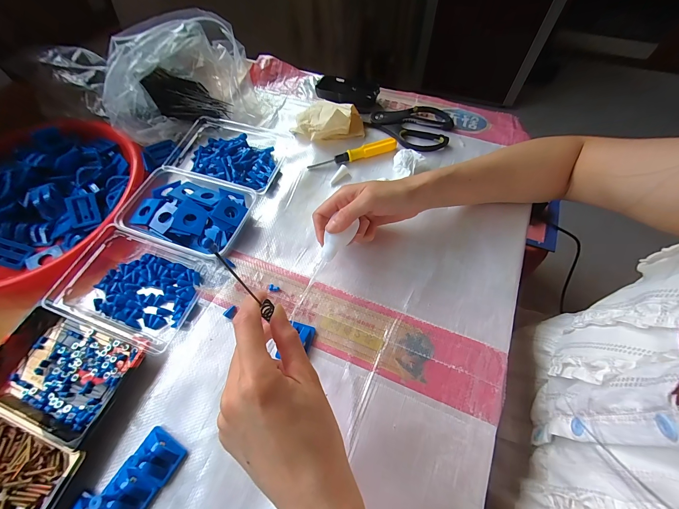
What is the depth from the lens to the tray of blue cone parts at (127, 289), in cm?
35.9
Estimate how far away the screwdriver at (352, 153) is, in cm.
45.1
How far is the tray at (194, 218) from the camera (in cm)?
39.9
